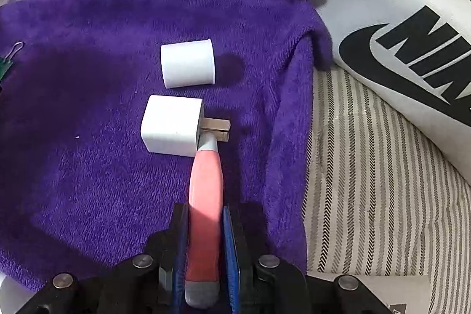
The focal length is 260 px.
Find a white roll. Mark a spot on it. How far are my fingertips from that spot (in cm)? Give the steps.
Where the fingertips would meet: at (208, 216), depth ≈ 12.9 cm
White roll: at (187, 63), depth ≈ 14.6 cm
Ahead = object depth - fingertip depth = 14.6 - 12.9 = 1.7 cm
Right of the fingertips ≈ -1.2 cm
Down from the fingertips ≈ -8.5 cm
Distance = √(ahead² + right² + down²) = √(1.7² + (-1.2)² + (-8.5)²) = 8.8 cm
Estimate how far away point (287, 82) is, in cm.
14.3
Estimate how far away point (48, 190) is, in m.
0.14
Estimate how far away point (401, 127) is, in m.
0.15
